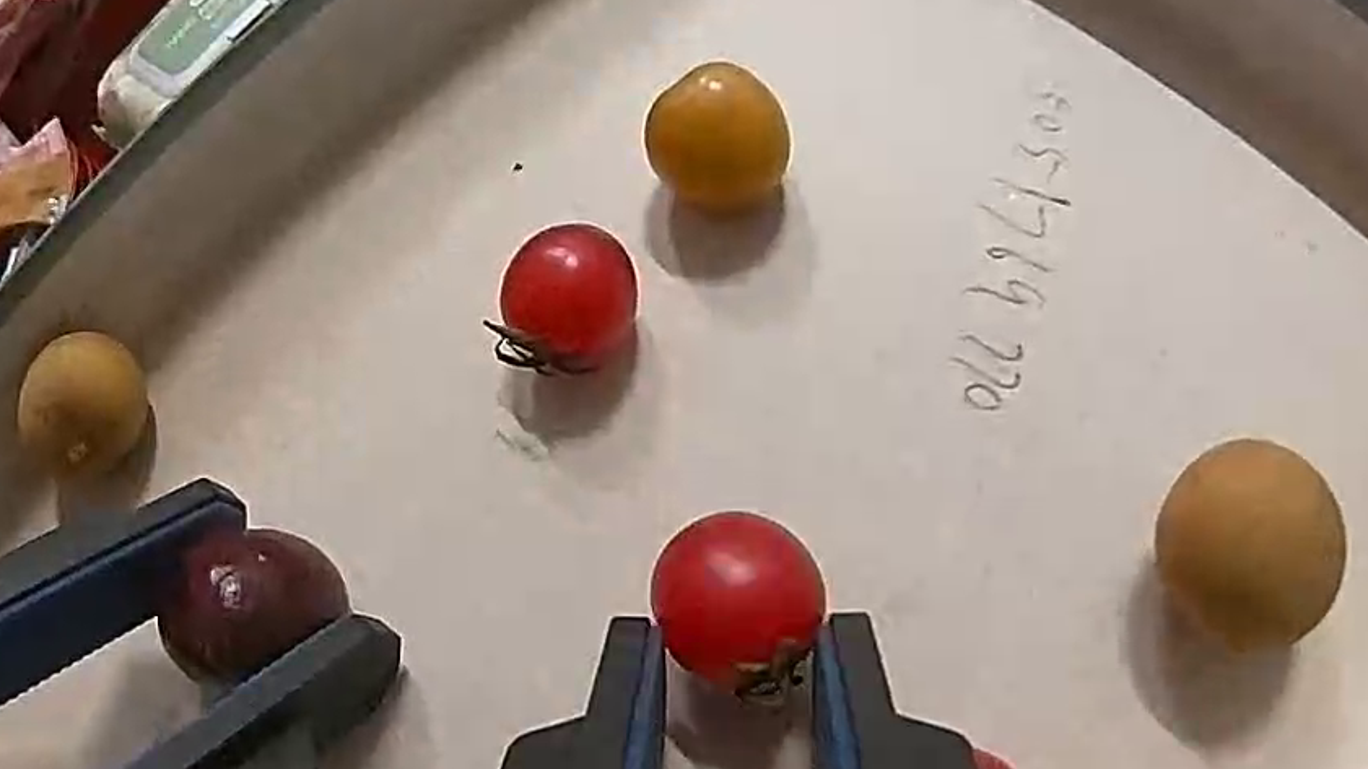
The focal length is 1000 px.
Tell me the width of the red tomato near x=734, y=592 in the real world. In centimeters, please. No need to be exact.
About 2 cm across.

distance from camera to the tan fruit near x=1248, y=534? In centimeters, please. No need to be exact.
Looks like 11 cm.

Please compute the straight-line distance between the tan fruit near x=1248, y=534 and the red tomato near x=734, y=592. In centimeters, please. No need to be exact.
Somewhere around 6 cm.

